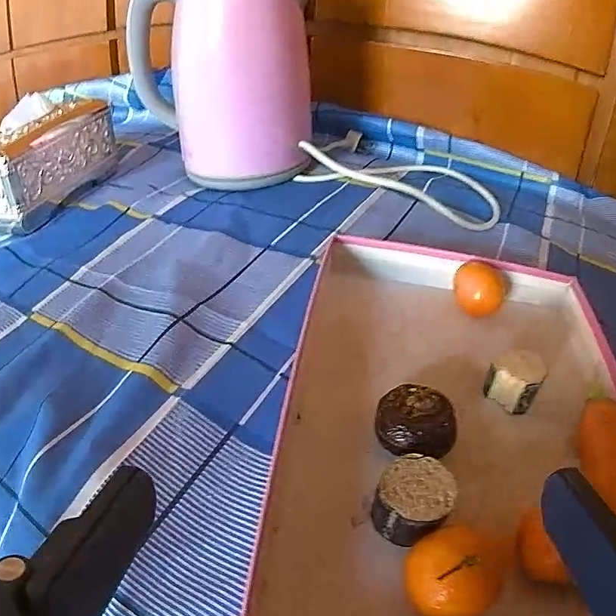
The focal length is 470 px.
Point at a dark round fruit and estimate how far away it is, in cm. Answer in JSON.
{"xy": [416, 418], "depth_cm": 22.1}
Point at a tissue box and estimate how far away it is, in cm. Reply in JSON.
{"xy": [17, 176], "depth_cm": 36.0}
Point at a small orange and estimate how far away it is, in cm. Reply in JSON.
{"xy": [454, 568], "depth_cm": 15.5}
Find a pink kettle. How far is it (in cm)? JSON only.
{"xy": [239, 56], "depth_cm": 37.5}
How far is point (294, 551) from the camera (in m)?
0.187
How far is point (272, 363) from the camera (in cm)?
27.7
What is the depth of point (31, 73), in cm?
72.6
